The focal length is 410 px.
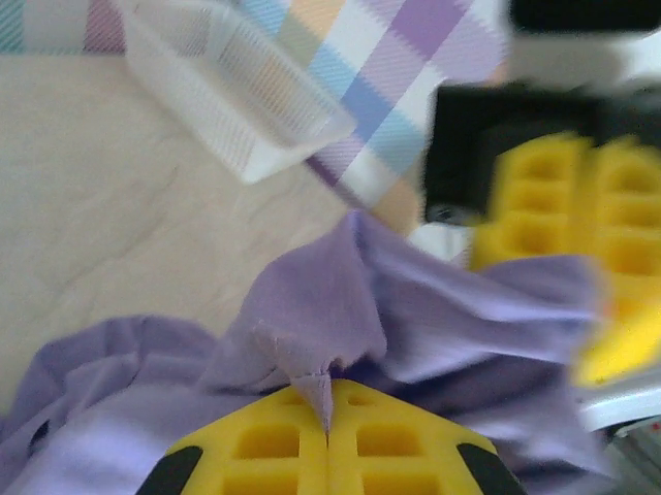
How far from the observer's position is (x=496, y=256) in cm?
10.0

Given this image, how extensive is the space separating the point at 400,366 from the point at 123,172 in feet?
1.677

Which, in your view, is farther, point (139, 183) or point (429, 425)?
point (139, 183)

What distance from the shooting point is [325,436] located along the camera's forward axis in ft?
0.217

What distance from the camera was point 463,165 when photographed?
0.493 ft

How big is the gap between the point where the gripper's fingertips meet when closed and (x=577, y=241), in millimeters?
71

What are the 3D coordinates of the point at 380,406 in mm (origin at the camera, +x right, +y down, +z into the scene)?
(11, 30, 76)

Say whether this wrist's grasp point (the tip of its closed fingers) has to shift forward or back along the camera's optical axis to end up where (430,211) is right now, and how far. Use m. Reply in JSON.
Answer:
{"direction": "forward", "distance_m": 0.081}

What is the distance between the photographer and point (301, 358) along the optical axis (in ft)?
0.257

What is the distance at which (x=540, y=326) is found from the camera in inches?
3.29

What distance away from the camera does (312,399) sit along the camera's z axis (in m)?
0.074

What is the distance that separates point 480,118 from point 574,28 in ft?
0.115

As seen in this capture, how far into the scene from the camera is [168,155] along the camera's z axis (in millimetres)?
568

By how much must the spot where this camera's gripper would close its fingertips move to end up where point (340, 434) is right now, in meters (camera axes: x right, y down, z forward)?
(0.002, -0.005, -0.026)

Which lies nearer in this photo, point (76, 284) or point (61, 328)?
point (61, 328)

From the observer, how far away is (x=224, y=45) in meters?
0.762

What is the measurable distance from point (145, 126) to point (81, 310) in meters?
0.310

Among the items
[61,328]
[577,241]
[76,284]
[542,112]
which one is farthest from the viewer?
[76,284]

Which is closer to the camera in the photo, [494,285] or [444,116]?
[494,285]

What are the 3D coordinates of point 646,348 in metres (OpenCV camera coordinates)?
(0.070, 0.022, 0.088)

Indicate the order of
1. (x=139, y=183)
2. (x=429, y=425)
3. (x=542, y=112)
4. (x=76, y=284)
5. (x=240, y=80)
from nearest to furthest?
(x=429, y=425), (x=542, y=112), (x=76, y=284), (x=139, y=183), (x=240, y=80)

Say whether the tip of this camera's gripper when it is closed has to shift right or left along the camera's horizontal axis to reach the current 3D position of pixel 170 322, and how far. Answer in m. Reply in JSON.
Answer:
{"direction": "left", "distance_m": 0.156}

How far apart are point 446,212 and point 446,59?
553 millimetres

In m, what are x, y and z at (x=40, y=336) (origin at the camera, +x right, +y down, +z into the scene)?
(-0.246, 0.076, 0.347)

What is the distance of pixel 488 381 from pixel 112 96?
0.650 meters

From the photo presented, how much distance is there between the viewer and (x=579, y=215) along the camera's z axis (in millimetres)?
101
